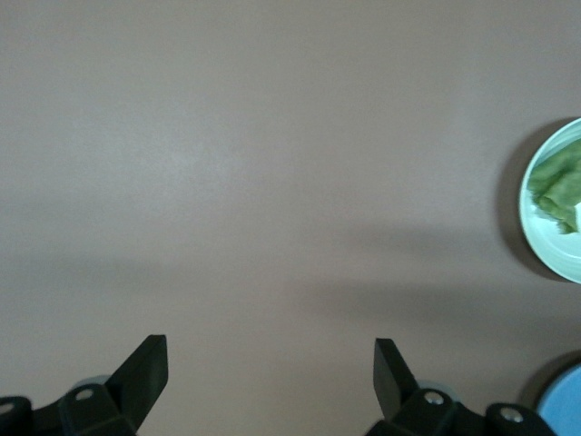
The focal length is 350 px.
The approach depth from the fingertips to the plate near column 556, row 249 is about 10.1 inches.
Relative to the gripper, the plate near column 556, row 249 is on the right.
In the gripper's frame, the plate near column 556, row 249 sits relative to its pointing line, up or down, at 0.3 inches up.
